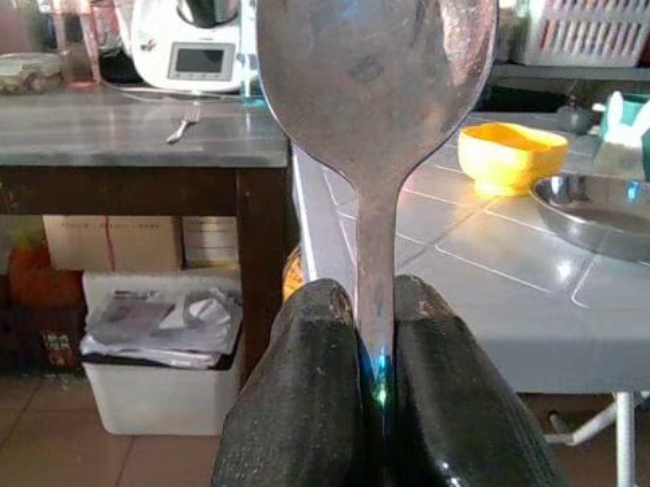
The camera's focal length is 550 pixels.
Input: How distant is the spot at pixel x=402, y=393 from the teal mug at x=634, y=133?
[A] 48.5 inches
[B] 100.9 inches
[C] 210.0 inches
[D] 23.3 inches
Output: D
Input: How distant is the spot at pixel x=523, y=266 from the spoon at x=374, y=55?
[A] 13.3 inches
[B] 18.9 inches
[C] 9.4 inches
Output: A
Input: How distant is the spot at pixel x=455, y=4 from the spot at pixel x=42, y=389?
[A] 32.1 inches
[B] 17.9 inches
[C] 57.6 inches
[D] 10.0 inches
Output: C
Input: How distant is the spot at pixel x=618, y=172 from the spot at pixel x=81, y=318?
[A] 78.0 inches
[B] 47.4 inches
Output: B
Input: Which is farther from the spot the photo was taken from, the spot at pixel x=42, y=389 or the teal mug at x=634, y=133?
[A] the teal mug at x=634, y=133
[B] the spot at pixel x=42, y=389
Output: B
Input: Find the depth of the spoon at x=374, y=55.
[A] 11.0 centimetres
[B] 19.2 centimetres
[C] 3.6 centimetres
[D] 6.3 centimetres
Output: A
